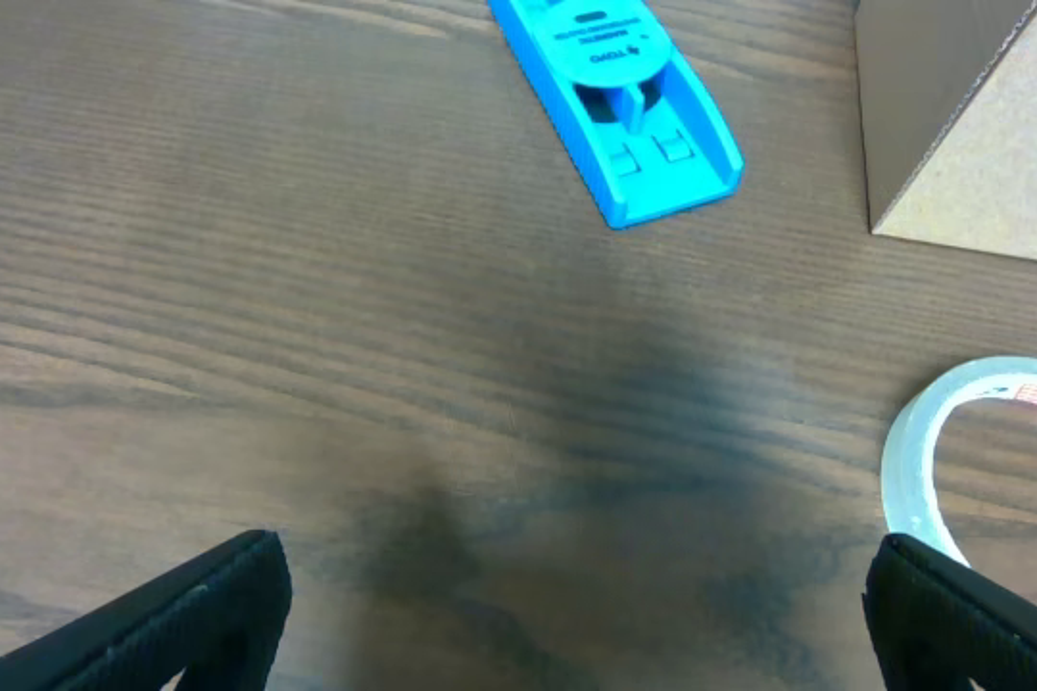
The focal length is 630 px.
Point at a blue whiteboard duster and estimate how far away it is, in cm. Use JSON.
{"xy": [634, 116], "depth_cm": 23.3}
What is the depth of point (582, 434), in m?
0.19
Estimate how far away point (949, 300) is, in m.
0.22
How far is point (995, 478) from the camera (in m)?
0.19
